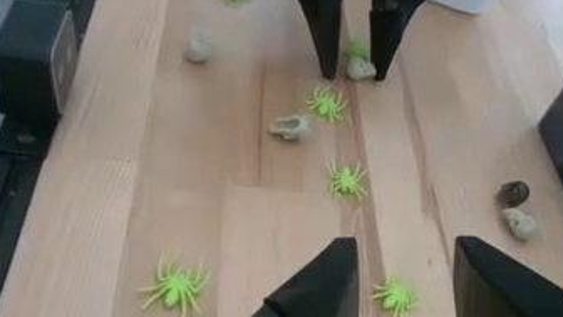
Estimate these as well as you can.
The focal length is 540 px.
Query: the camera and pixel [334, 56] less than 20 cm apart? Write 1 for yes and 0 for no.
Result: 0
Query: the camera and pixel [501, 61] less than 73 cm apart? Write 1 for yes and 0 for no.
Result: 1
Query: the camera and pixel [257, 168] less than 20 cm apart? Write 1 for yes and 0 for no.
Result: 0
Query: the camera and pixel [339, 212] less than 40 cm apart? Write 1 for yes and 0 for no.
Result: 1
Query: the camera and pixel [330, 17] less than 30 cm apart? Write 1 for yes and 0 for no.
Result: 0
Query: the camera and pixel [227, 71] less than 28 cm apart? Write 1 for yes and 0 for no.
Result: 0
